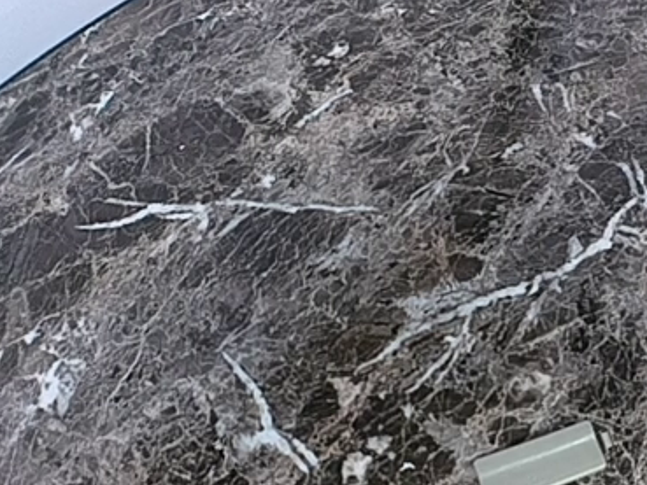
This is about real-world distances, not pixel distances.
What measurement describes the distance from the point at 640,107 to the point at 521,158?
9.5cm

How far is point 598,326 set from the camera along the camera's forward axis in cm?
26.8

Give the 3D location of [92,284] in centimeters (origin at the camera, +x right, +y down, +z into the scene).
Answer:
(-12.6, 2.1, 31.2)

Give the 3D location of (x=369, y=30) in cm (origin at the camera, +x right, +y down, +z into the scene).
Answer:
(2.8, -14.2, 38.7)

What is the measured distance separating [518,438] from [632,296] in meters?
0.096

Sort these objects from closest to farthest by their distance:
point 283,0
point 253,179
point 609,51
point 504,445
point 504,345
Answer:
point 504,445 < point 504,345 < point 253,179 < point 609,51 < point 283,0

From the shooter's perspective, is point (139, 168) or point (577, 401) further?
point (139, 168)

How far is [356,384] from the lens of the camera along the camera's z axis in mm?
268

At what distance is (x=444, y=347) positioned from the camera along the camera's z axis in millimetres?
272

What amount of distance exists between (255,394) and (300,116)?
0.167m

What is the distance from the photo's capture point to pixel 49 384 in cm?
28.6

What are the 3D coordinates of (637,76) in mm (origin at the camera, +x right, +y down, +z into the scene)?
(202, -114, 347)

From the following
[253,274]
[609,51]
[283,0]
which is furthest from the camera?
[283,0]

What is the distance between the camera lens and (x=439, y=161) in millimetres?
325

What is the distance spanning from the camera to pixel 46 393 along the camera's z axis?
28.4 cm

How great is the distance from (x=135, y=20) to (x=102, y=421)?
29.7 centimetres

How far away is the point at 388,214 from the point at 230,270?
86 mm

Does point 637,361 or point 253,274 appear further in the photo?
point 253,274

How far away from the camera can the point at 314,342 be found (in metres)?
0.281

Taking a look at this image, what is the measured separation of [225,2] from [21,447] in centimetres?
32.6

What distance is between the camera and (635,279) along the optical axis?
0.911 feet

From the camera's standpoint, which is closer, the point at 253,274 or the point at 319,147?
the point at 253,274

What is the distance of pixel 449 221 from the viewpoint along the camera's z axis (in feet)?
1.003
